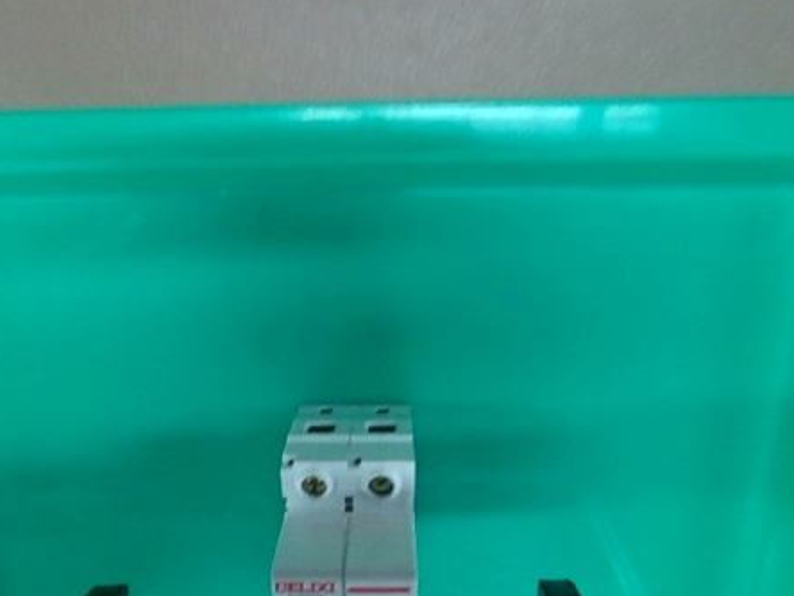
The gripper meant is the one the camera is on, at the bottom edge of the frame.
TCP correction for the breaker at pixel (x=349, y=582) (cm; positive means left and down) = -0.4, -0.4
